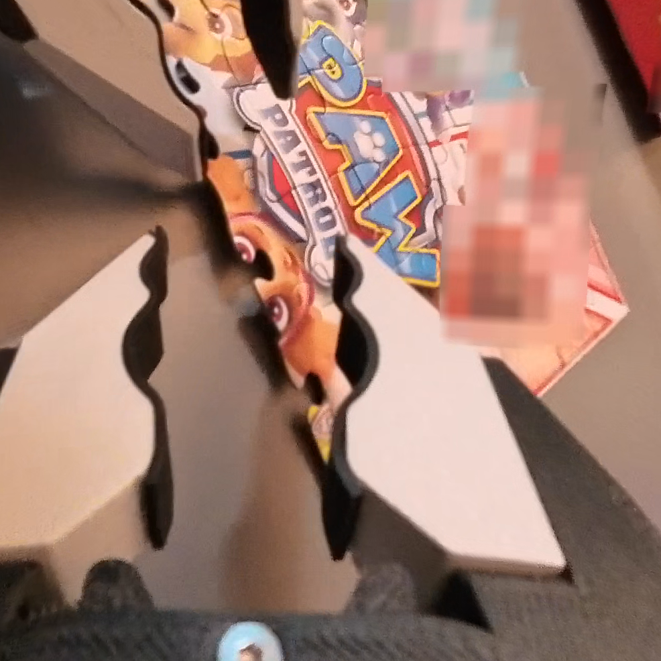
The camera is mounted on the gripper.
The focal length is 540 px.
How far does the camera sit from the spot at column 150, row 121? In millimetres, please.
About 114 mm
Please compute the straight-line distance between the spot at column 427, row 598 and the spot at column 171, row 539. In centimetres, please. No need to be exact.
About 9 cm
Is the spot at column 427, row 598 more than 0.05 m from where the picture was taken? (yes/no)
Yes
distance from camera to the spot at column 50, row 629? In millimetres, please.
About 51 mm
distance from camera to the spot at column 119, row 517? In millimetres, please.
About 67 mm
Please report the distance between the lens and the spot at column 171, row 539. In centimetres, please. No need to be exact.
About 14 cm
